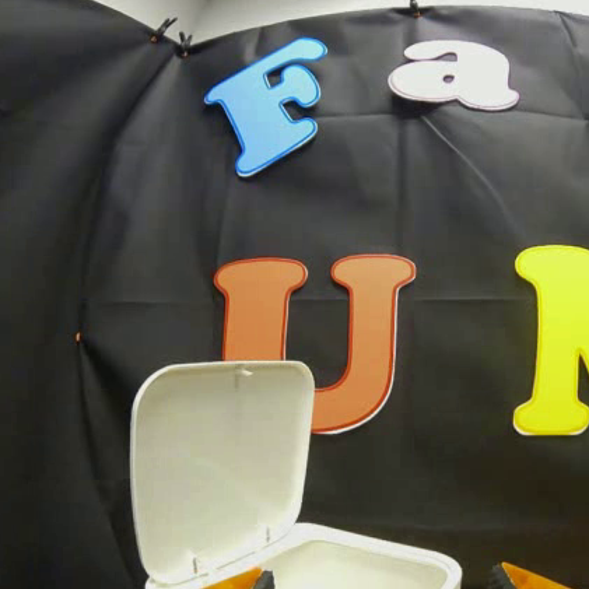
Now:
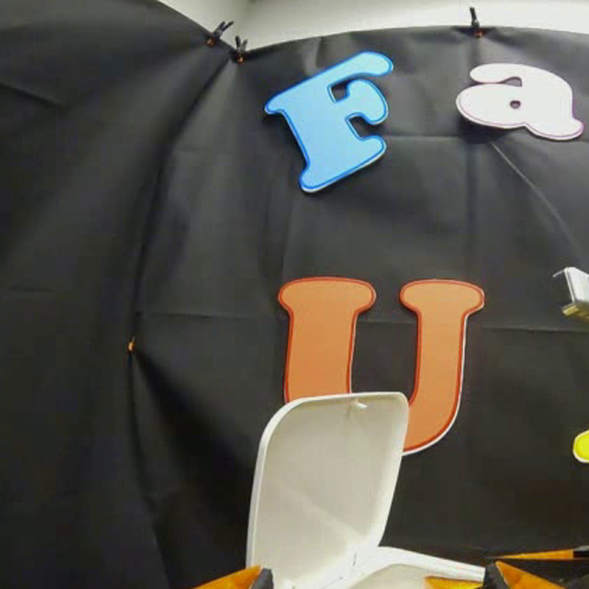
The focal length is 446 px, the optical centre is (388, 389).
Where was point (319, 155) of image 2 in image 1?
[254, 141]
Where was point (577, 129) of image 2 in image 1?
[512, 99]
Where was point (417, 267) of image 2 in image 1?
[349, 244]
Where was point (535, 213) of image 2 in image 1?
[467, 183]
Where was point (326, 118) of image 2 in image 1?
[261, 104]
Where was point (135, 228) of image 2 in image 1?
[80, 223]
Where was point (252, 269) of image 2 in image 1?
[190, 254]
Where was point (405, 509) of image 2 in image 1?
[339, 487]
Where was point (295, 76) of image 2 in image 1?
[235, 66]
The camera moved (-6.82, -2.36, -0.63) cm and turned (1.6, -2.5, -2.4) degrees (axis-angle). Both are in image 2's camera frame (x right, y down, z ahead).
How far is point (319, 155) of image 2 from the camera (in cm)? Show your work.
In image 1: (254, 141)
Lens distortion: too large to triangulate
Depth: about 68.9 cm
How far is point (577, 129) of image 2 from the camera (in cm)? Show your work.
In image 1: (512, 99)
Lens distortion: too large to triangulate
Depth: about 61.7 cm
